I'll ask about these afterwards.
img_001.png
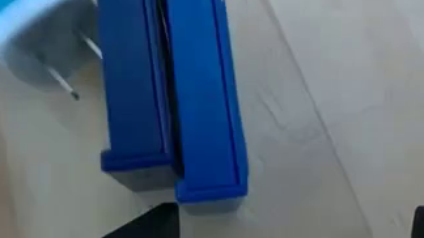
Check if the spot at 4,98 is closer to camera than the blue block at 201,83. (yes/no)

no

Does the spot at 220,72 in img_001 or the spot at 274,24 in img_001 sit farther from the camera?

the spot at 274,24 in img_001

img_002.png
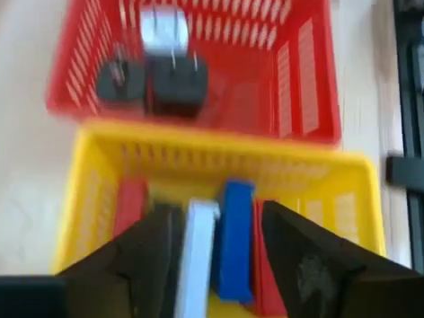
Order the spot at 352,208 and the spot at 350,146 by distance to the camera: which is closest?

the spot at 352,208

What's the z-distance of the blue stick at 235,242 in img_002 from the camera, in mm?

approx. 148mm

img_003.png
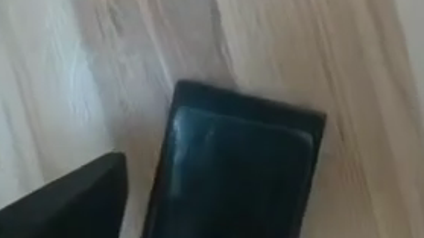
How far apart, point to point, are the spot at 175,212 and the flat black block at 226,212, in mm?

approx. 12mm

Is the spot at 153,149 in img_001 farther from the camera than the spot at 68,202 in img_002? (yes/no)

no

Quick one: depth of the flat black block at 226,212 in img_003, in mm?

approx. 114mm

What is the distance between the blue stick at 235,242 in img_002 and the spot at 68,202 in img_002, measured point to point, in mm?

approx. 82mm

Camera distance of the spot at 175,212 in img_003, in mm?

approx. 115mm

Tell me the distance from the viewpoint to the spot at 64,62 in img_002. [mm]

approx. 142mm

